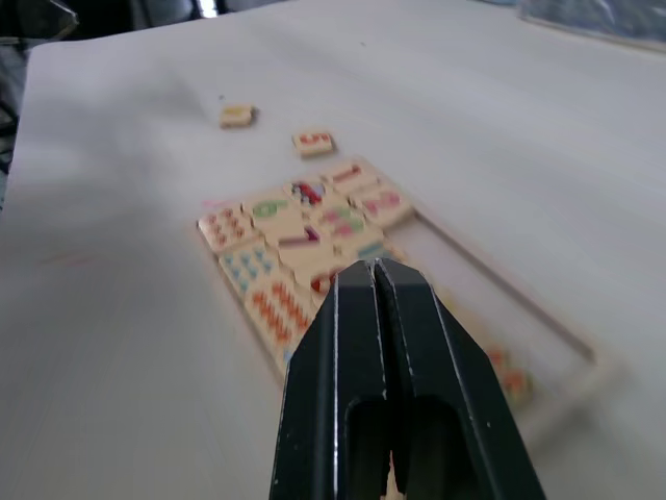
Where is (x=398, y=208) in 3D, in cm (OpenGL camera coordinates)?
(3.8, 2.3, -23.9)

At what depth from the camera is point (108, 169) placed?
31.0 centimetres

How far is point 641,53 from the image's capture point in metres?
0.400

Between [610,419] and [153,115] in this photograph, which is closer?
[610,419]

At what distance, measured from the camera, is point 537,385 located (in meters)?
0.155

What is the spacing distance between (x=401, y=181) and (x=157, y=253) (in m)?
0.156

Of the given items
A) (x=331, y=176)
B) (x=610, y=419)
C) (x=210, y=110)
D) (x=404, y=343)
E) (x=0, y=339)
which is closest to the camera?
(x=404, y=343)

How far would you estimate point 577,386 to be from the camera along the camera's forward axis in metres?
0.155

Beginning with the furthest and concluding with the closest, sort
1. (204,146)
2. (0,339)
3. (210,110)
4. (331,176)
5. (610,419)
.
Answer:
(210,110), (204,146), (331,176), (0,339), (610,419)

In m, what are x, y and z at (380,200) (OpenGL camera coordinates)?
(0.028, 0.029, -0.247)

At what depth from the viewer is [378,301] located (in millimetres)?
77

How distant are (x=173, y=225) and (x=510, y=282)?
0.638ft

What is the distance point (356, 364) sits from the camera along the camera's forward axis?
6.2 cm

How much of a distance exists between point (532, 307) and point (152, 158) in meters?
0.283

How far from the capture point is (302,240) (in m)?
0.226

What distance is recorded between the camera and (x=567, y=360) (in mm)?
163

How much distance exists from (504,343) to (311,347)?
129 mm

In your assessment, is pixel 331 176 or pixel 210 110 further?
pixel 210 110

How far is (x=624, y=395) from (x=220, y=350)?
16.3 centimetres

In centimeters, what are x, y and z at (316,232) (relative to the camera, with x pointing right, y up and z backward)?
(-0.9, 0.9, -22.9)

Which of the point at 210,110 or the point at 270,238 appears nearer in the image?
the point at 270,238

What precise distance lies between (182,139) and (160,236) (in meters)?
0.127

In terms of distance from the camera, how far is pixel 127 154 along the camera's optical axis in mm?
325
